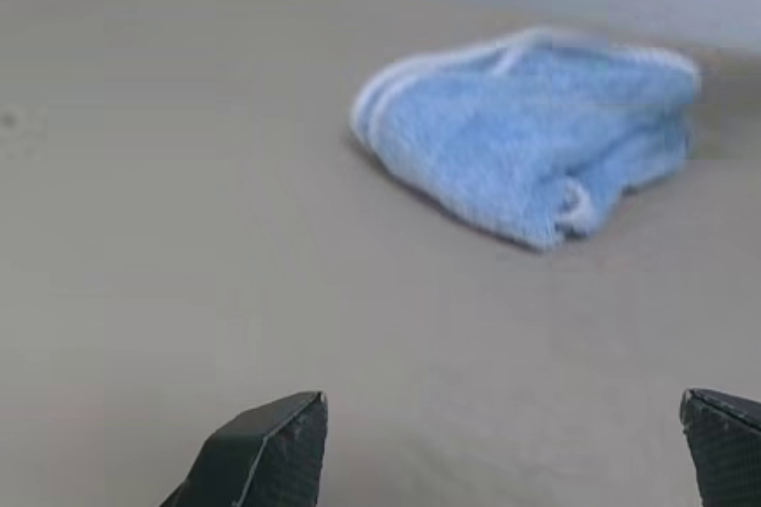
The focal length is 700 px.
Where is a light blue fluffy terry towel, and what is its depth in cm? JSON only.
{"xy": [528, 128], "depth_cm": 31.7}
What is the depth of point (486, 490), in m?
0.197
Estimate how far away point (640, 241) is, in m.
0.290
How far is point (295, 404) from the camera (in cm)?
9.6
